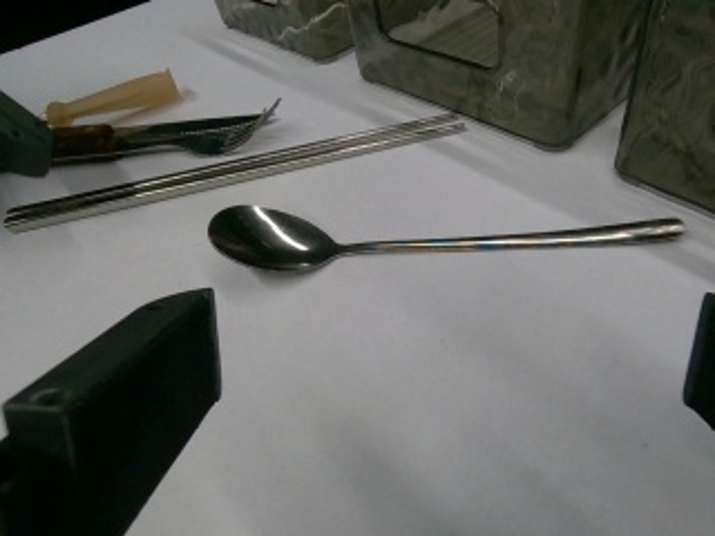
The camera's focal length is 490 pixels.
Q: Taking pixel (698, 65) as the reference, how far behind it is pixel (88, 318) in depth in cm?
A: My estimate is 5.9 centimeters.
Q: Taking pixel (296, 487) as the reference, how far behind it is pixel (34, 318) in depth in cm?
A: My estimate is 7.7 centimeters.
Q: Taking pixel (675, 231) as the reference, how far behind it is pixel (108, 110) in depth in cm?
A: My estimate is 16.8 centimeters.
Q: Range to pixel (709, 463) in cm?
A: Around 11.8 centimeters.
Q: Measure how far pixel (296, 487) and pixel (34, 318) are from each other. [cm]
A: About 14.7 centimeters.
